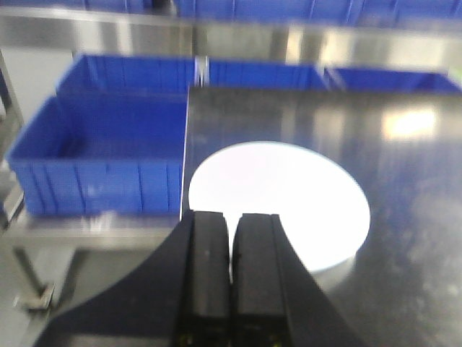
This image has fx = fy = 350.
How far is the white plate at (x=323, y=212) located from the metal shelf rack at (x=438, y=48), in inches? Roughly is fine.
About 16 inches.
